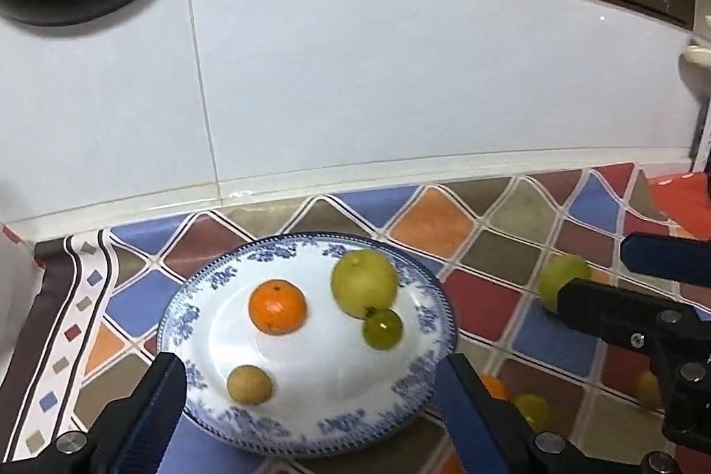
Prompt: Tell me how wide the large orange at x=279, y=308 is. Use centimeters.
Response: 4.1

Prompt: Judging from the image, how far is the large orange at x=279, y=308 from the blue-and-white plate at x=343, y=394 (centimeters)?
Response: 7.5

